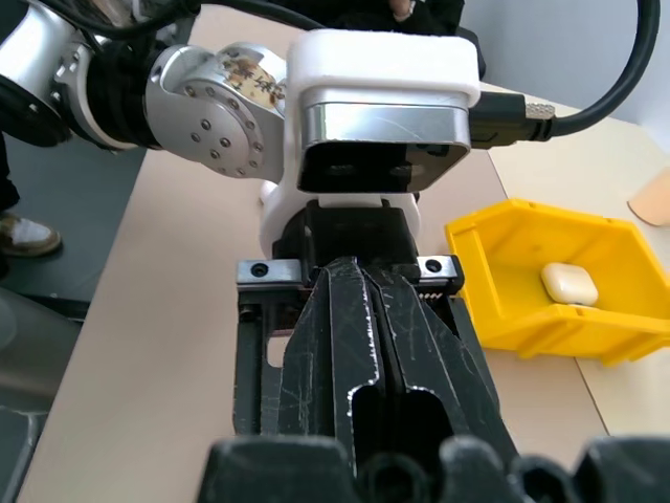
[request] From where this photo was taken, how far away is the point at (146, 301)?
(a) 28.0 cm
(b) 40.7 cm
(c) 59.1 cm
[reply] a
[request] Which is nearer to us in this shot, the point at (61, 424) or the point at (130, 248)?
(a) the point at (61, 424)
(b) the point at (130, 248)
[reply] a
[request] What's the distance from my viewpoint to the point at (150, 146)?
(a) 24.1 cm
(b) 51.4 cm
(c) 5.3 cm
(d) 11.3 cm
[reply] a
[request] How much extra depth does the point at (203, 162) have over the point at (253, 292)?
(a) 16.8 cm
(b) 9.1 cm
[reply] b
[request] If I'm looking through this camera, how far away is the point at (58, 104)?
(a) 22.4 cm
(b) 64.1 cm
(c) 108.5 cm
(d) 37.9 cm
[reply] a
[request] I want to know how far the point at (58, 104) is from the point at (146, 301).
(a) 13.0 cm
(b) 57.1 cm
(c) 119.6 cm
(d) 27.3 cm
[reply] a
